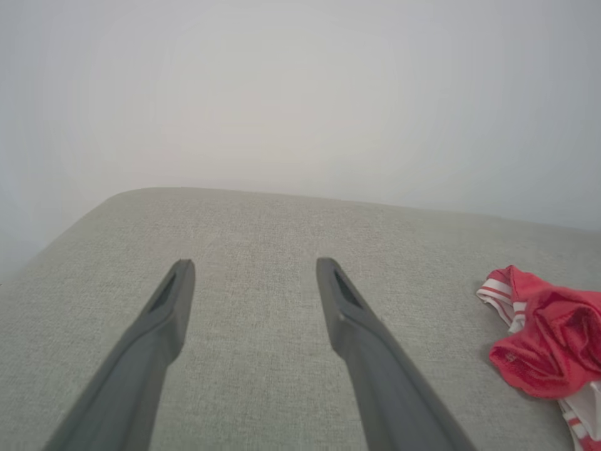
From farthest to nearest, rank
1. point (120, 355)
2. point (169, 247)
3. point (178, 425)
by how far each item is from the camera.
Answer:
point (169, 247) → point (178, 425) → point (120, 355)

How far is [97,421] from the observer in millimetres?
50

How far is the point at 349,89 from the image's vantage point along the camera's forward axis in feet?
1.982

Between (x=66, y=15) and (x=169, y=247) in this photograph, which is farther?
(x=66, y=15)

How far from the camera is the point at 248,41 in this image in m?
0.557

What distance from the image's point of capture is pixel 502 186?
2.312ft

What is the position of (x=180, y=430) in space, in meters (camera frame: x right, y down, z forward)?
(-0.075, 0.130, 0.178)

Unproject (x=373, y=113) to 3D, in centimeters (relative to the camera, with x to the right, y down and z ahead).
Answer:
(13.9, -21.6, 62.5)

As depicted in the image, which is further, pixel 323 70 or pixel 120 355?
pixel 323 70

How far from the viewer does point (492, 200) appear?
2.361ft

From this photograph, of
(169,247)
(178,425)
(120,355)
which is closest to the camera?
(120,355)

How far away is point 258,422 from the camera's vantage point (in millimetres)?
189

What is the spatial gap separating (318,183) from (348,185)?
0.210 feet

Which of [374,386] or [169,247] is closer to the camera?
[374,386]

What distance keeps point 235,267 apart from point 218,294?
0.041 metres

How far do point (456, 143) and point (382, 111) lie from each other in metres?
0.166

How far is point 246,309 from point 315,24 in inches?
20.21

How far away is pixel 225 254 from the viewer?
0.329m

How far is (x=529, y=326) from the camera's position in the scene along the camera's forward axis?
24.7 cm

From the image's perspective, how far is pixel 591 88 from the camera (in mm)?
612

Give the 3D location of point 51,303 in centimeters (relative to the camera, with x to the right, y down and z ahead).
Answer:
(-22.9, 7.2, 25.0)

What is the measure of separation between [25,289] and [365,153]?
0.604 metres

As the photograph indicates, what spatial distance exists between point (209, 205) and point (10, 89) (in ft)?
1.811
